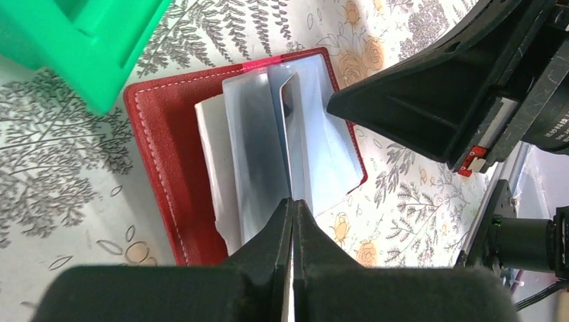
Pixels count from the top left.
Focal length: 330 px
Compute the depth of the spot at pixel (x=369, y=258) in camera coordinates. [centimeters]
The range from the camera to the spot at pixel (x=369, y=258) is 25.0 cm.

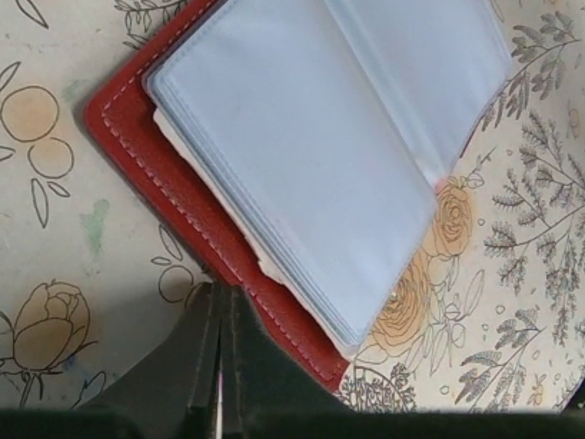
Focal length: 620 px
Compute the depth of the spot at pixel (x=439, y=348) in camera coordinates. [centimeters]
The range from the camera to the spot at pixel (x=439, y=348) is 22.1 cm.

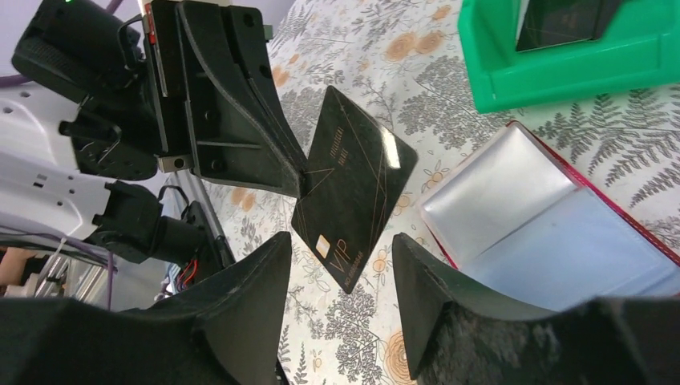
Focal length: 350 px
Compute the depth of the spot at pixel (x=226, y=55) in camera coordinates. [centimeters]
The range from the camera to the spot at pixel (x=226, y=55) is 19.3 cm.

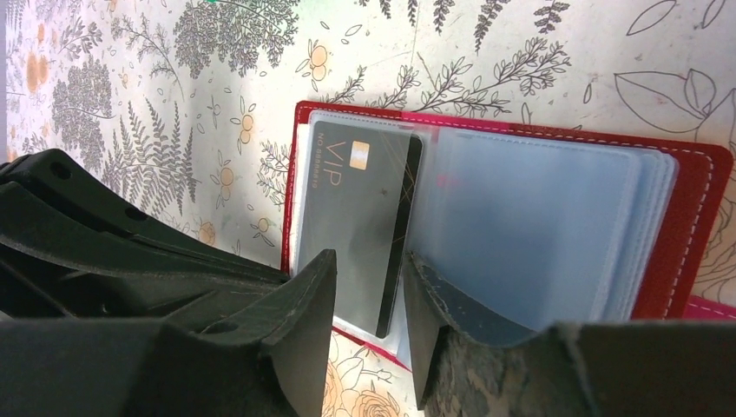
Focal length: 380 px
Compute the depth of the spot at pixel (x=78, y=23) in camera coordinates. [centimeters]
The range from the camera to the spot at pixel (x=78, y=23) is 34.8 cm.

